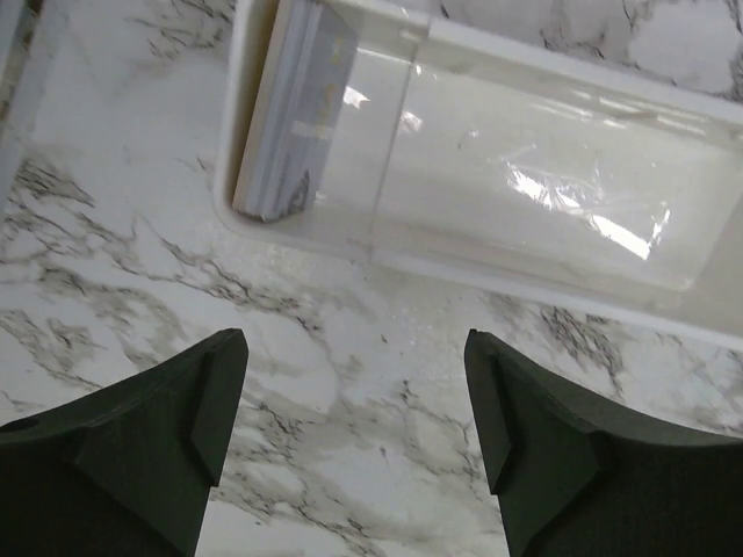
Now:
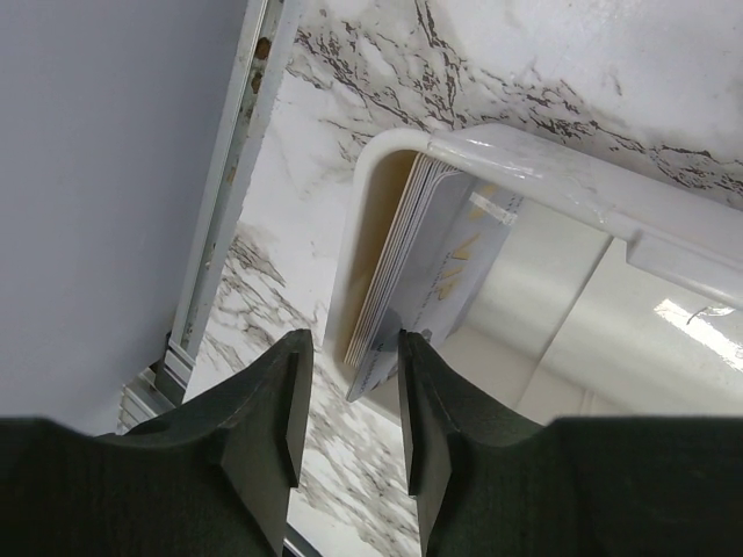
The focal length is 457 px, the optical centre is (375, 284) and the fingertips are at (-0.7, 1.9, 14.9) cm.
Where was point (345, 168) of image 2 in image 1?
[157, 65]
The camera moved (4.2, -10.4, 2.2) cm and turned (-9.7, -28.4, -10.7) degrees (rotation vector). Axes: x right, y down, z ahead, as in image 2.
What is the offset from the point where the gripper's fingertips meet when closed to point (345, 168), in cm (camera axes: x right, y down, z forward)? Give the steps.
Match in image 1: (157, 65)
Lens distortion: small
Without the rotation = (157, 65) rotated by (9.7, 28.4, 10.7) degrees = (440, -33)
Shift in y = -33 − 168 = -201 px
Pixels from centre = -33 − 284 = -317 px
Depth = (focal length × move down − pixels from centre × move ahead) / shift = (457 × (-10.4) − (-317) × 2.2) / (-201) = (-4752.8 − (-697.4)) / (-201) = -4055.4 / (-201) = 20.2 cm
Right of the camera = (x − centre x) × depth / focal length = (345 − 375) × 20.2 / 457 = -1.3 cm
Down from the camera = (y − centre y) × depth / focal length = (168 − 284) × 20.2 / 457 = -5.1 cm
Offset = (right, down, depth) − fingertips = (-1.3, -5.1, 20.2) − (-0.7, 1.9, 14.9) = (-0.6, -7.0, 5.3) cm
If I closed now, would that point be between the fingertips? no
